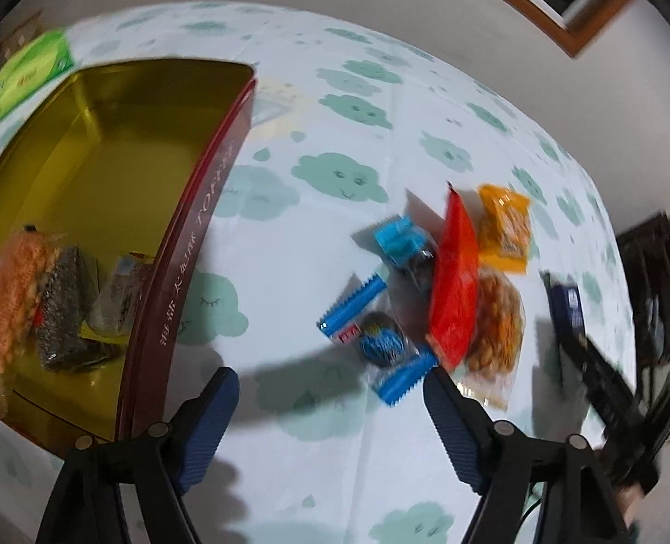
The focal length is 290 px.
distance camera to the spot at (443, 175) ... 9.2 inches
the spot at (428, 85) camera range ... 12.0 inches
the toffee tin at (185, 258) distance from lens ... 4.9 inches
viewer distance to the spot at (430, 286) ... 6.3 inches
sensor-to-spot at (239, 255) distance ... 6.1 inches
